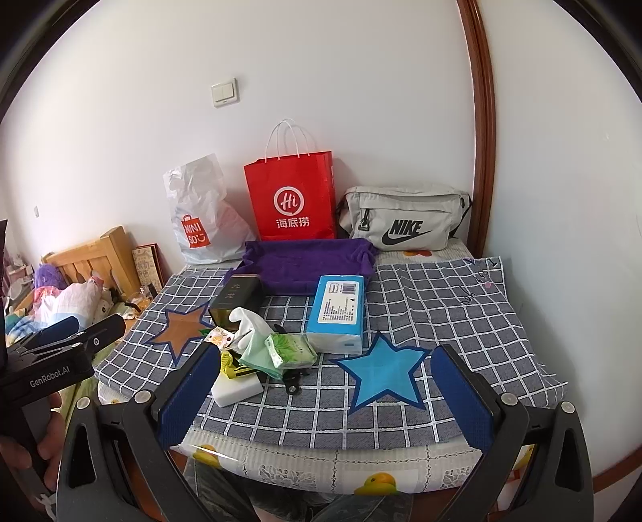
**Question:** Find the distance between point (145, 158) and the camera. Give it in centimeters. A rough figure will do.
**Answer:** 69 cm.

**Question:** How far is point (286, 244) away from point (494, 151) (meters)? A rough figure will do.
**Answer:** 0.72 m.

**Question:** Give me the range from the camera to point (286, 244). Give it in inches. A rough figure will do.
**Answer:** 28 in.

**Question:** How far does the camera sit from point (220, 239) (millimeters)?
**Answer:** 656 mm.

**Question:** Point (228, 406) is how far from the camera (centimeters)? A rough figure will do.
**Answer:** 33 cm.

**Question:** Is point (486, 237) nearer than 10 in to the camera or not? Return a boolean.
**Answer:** False

